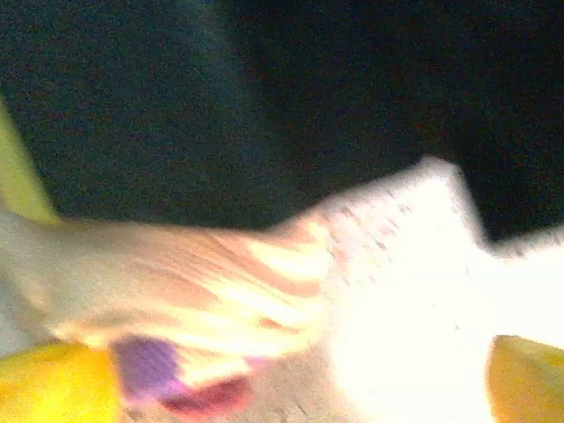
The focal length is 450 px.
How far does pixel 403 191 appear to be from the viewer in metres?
0.141

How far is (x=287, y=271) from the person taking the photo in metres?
0.077

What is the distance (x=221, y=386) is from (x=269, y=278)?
0.068 ft

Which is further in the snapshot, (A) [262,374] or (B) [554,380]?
(A) [262,374]

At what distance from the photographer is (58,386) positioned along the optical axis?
75mm

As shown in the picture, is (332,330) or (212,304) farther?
(332,330)

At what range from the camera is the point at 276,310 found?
77 millimetres

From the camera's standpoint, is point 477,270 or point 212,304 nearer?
point 212,304

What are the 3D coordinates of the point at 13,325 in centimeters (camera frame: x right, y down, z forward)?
(-5.7, 2.4, 9.8)

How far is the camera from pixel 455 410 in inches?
5.11

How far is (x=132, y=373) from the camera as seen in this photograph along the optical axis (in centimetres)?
7.6

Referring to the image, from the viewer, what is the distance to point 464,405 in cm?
13.1

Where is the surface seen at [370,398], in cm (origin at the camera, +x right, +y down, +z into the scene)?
(2.4, 5.0, 12.2)

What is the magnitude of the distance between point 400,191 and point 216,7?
0.107m

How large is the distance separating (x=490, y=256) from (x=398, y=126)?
4.76 inches

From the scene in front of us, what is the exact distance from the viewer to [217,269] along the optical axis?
0.238 ft

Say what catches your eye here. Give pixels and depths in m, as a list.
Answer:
- blurred sock (192,287): 0.073 m

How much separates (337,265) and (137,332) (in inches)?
2.59
